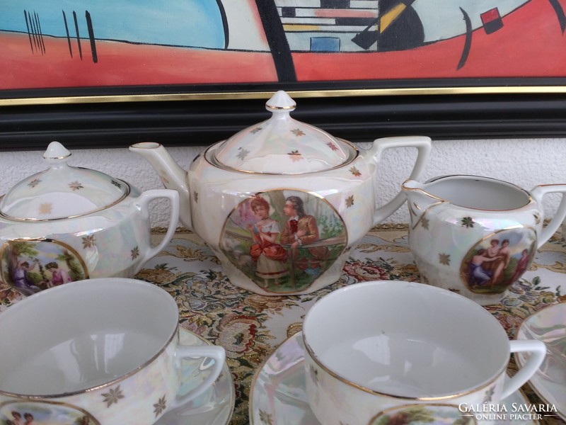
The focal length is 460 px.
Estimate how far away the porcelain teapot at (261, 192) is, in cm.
44.8
